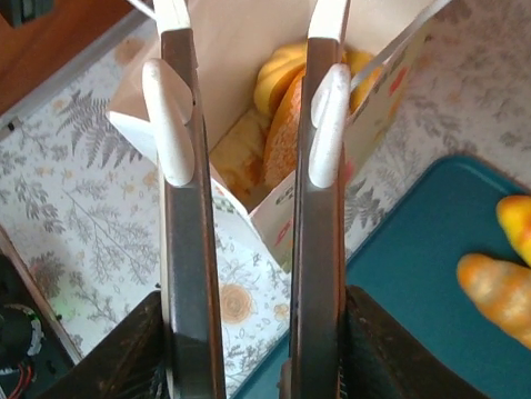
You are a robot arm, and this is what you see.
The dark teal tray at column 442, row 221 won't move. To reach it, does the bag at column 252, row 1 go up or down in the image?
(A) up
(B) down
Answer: B
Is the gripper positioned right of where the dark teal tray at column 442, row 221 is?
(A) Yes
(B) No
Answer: B
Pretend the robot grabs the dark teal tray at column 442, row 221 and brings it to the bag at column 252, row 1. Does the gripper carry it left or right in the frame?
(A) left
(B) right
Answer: A
